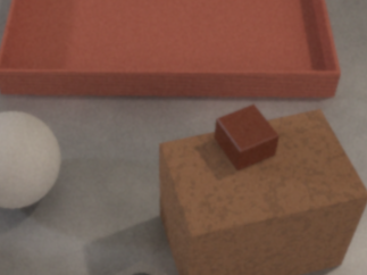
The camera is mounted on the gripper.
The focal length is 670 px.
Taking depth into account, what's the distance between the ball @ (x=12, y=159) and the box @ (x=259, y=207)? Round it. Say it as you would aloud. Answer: six inches
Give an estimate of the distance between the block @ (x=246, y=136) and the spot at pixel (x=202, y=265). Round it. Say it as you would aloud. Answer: three inches
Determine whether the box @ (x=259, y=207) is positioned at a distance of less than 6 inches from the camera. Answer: no
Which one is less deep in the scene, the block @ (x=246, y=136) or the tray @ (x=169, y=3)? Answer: the block
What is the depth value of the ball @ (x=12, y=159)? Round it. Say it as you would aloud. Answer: seventeen inches
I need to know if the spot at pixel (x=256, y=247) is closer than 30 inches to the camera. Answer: yes
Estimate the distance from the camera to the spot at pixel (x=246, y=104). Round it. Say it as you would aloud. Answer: twenty-one inches
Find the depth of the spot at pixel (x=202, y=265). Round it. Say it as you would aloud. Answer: sixteen inches
